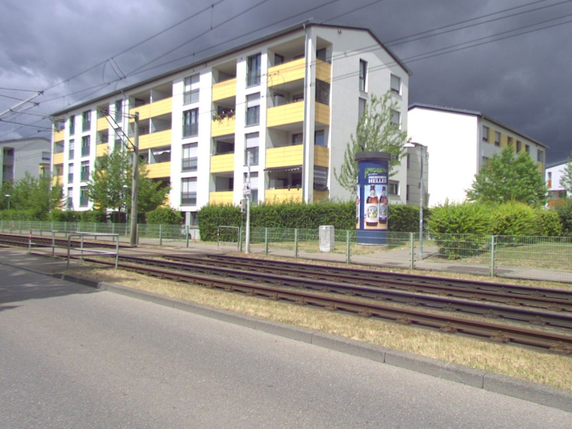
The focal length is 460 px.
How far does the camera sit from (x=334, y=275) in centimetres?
1203

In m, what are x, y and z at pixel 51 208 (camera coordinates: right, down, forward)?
(-25.92, -0.72, 52.95)

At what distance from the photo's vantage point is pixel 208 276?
1091 cm

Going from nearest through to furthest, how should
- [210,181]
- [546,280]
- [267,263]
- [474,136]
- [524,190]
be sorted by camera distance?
[546,280]
[267,263]
[524,190]
[210,181]
[474,136]

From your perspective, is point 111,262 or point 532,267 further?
point 111,262

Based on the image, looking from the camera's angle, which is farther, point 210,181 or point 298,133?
point 210,181

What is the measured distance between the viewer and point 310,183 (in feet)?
93.8

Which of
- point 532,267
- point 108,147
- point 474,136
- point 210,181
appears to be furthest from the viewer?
point 108,147

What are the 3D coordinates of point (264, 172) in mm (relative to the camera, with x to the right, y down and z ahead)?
(-1390, -2800, 31468)

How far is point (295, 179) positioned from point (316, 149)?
12.2 ft

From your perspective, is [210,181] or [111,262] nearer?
[111,262]

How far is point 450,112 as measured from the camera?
40281mm

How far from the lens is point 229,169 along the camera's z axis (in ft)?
112

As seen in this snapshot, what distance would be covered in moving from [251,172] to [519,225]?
19.6 m

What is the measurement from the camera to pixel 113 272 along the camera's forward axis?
1185 cm

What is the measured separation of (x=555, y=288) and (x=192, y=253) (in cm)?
1325

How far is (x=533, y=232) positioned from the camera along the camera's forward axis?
1750 centimetres

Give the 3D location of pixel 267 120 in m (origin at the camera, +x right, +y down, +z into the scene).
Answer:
(-1.21, -6.26, 31.40)

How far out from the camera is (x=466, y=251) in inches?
627

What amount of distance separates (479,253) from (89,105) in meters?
47.6

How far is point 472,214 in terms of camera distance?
15.7 m

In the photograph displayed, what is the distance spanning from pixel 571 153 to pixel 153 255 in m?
40.0

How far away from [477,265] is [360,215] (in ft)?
20.1
